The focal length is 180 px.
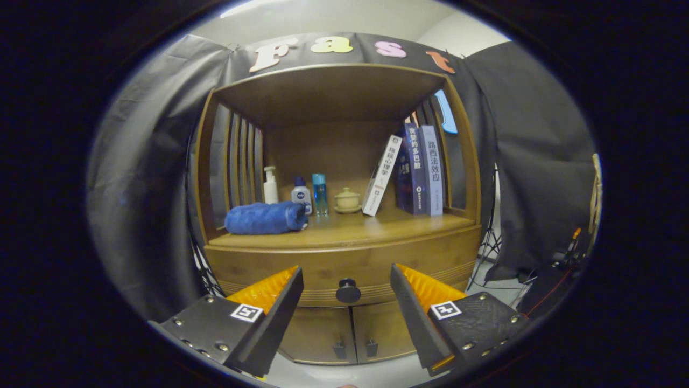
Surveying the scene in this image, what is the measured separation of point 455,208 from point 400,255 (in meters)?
0.214

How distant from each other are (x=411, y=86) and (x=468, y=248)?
1.485 feet

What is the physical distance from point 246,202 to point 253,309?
0.450 meters

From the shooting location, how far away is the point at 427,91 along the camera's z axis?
35.1 centimetres

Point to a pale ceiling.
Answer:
(323, 19)

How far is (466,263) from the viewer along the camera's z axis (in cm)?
28.4

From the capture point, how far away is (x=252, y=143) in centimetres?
48.4

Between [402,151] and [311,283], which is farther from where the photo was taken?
[402,151]

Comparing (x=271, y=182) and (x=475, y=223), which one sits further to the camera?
(x=271, y=182)

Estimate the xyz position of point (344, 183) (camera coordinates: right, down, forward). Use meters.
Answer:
(-0.014, -0.073, 0.625)

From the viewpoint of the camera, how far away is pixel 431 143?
0.377 m

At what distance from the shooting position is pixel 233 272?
255mm

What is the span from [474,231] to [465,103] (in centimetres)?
91.1

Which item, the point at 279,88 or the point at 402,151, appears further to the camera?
the point at 402,151

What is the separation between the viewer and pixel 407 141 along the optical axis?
0.412m

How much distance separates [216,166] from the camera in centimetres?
58.5

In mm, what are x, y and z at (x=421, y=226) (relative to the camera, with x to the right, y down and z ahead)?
(145, 56, 326)

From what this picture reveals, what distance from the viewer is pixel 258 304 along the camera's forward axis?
0.253ft
